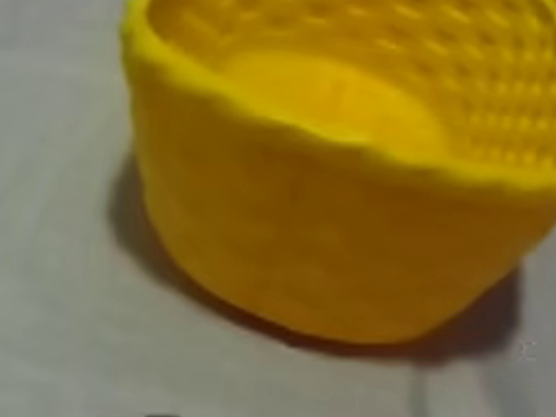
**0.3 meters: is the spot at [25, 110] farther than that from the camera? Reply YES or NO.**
YES

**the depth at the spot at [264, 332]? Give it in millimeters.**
328 millimeters

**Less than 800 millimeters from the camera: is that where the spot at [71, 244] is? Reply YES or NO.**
YES

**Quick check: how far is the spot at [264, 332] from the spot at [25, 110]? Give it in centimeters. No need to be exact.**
16 centimeters

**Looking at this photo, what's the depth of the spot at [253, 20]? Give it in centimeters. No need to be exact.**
44 centimeters

